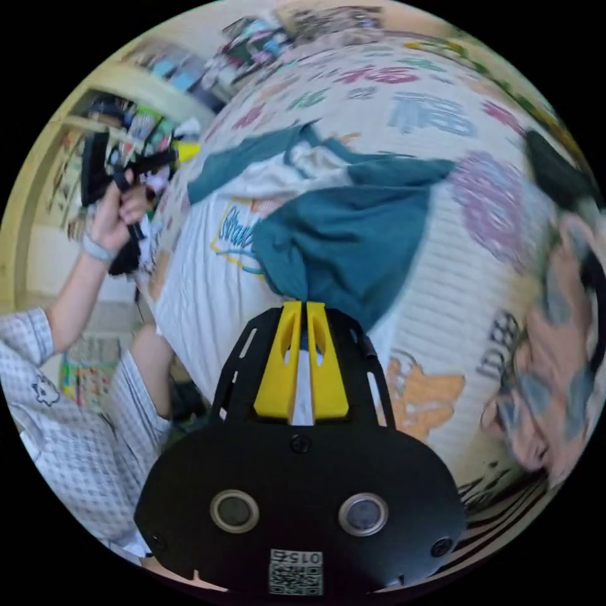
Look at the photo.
Input: depth from camera for the point at column 384, row 325
(Unit: inches) Use a full sentence.
Output: The point at column 384, row 325 lies at roughly 4.9 in from the camera.
Input: Camera-to-point at column 401, row 228 range? (Unit: inches) Use a full sentence.
Output: In camera coordinates, the point at column 401, row 228 has a depth of 4.7 in.
Input: The point at column 353, row 177 closer than the point at column 436, row 209?
Output: No.
